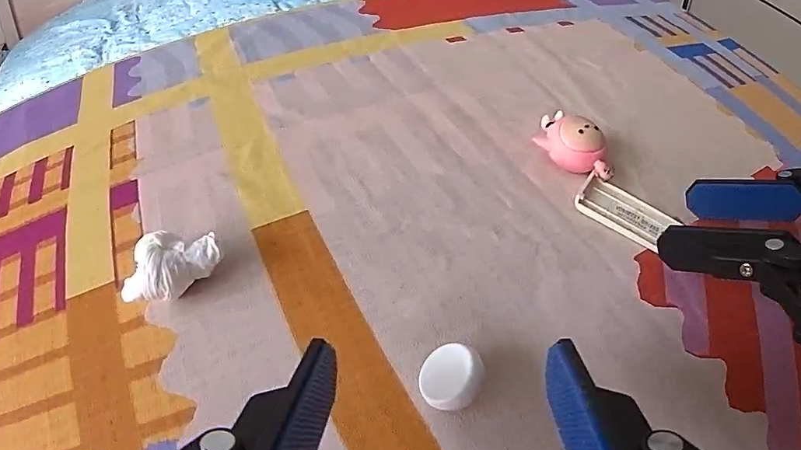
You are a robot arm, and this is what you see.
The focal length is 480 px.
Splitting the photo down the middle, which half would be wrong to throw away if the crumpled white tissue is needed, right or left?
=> Left.
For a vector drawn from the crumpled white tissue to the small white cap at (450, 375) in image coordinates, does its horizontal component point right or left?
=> Right.
